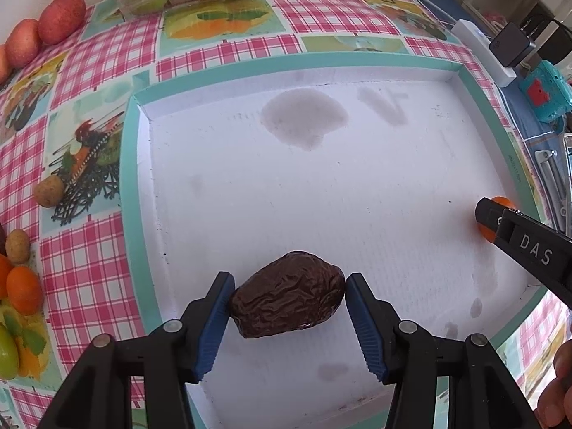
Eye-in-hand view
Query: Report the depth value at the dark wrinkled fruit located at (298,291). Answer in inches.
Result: 4.0 inches
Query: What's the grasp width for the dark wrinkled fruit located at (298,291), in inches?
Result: 1.3 inches
